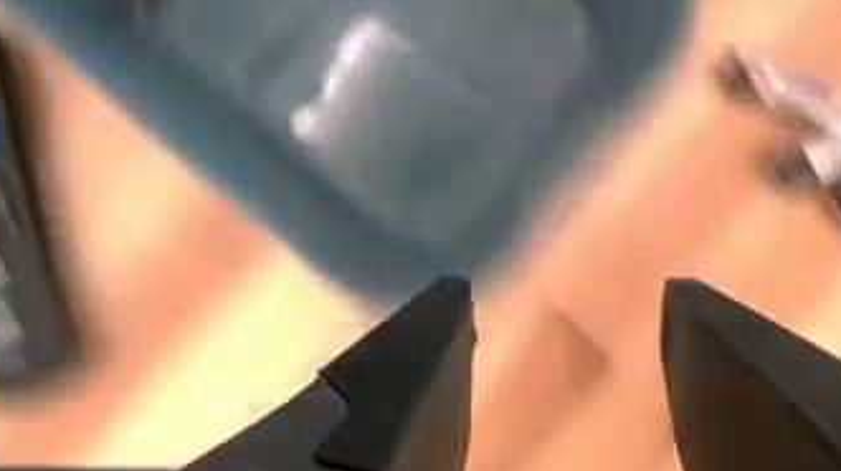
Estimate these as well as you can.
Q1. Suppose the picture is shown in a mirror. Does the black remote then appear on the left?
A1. No

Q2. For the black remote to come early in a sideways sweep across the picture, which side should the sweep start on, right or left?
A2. Left

